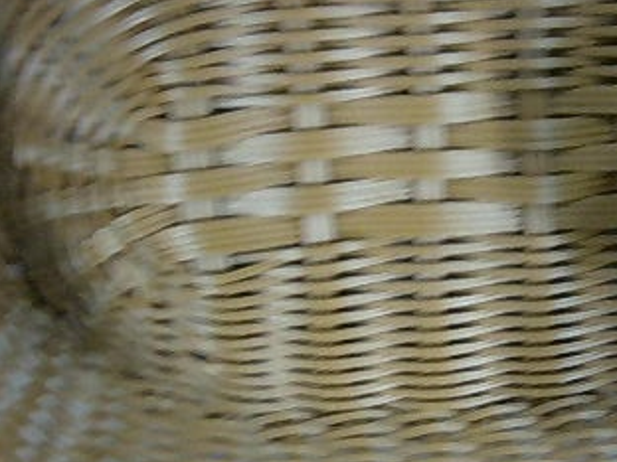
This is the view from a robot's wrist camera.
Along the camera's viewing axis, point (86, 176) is 10.4 in out.
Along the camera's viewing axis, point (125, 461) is 10.6 in out.
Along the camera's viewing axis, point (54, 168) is 10.4 in out.
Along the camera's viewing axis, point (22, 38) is 9.9 in out.
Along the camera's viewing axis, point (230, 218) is 10.6 in out.
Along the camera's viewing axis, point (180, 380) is 11.2 in out.
